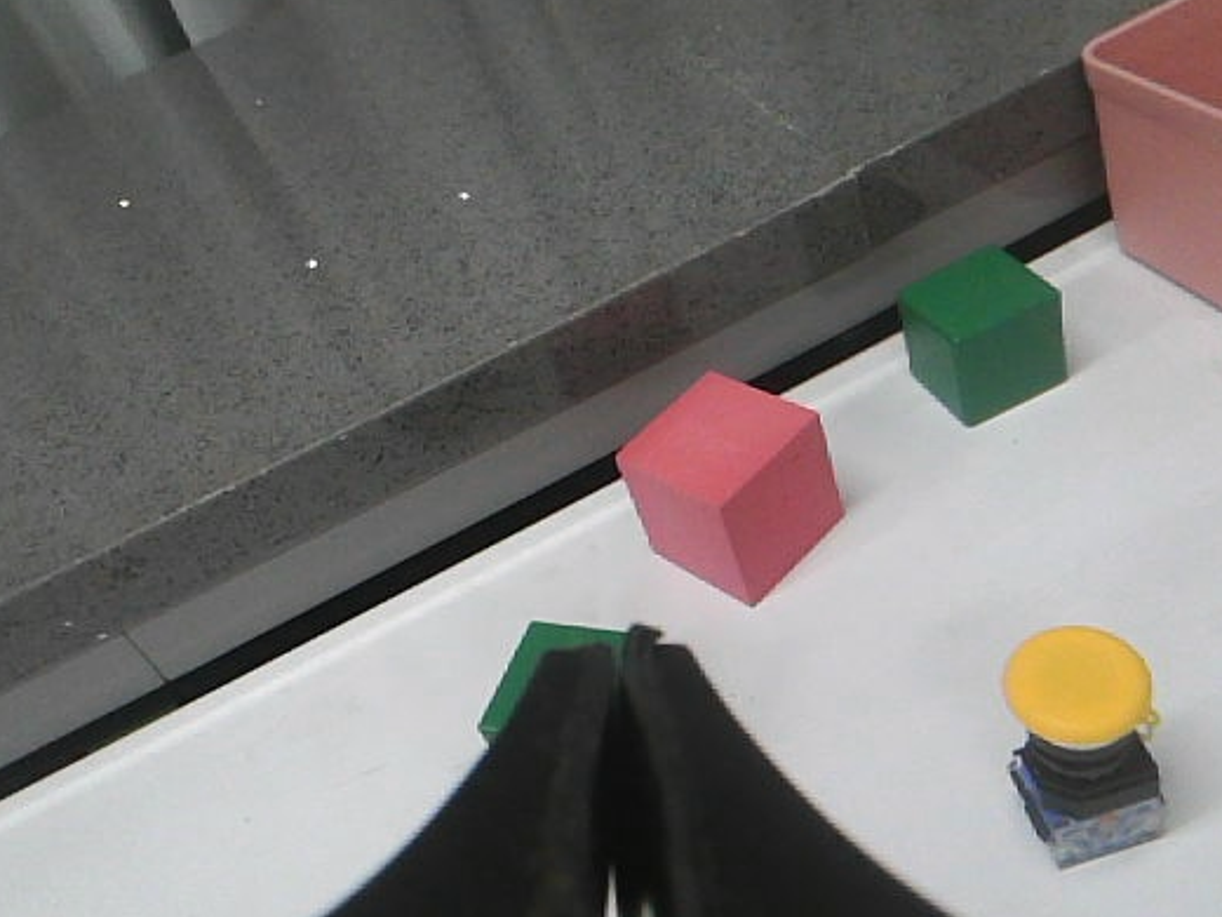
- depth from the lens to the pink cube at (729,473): 44.2 cm.
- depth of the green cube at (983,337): 47.3 cm.
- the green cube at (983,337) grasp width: 7.2 cm.
